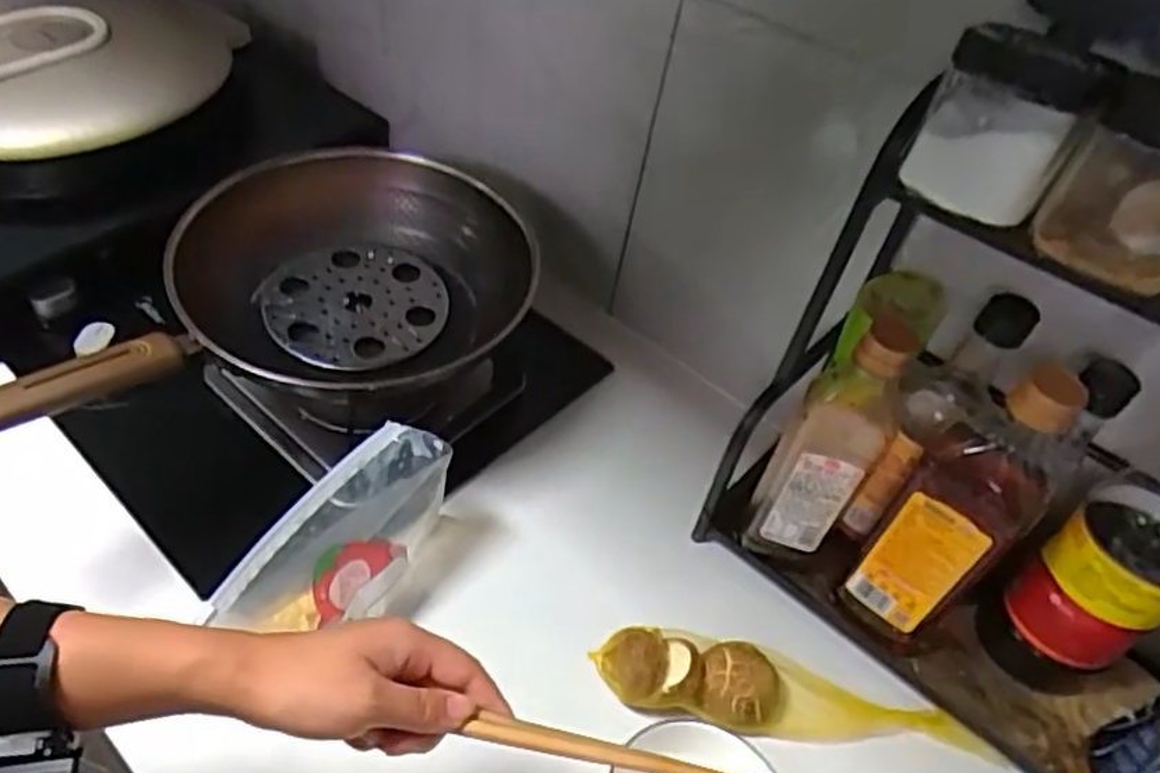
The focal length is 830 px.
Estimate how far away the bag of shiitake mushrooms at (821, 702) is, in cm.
60.7
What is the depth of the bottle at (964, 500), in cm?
57.6
